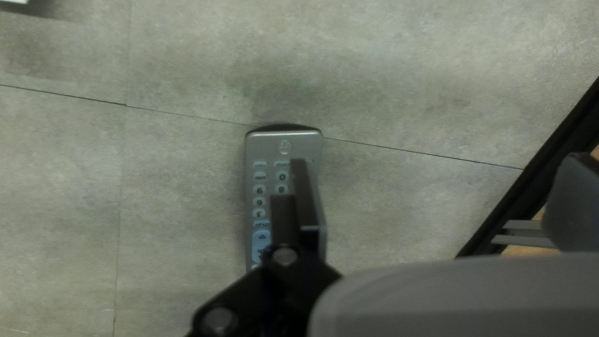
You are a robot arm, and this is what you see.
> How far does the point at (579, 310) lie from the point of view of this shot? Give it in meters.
0.074 m
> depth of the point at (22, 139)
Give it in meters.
0.267 m
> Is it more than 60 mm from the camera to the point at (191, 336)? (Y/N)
Y
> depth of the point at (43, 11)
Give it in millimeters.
218 mm
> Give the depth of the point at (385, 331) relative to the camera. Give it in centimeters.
7.1 cm
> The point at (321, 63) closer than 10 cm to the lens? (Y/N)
N
